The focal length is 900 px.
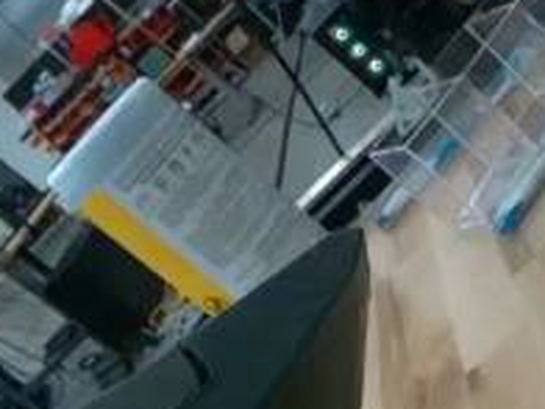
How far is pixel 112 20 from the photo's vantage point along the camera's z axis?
386.7 centimetres

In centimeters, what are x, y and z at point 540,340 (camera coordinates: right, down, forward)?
(10.2, 5.2, 33.5)

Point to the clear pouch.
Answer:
[510, 121]

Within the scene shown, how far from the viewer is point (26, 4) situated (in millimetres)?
4062

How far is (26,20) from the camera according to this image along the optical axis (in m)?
4.076

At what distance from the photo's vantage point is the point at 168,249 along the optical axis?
2.188ft

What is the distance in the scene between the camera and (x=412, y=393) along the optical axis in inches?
15.15

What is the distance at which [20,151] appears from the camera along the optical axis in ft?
13.703

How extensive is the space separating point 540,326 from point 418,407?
6.6 cm

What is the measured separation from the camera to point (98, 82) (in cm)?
389.9

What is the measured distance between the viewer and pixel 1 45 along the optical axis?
4073 mm

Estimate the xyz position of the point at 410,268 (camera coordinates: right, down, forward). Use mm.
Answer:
(70, 32, 451)
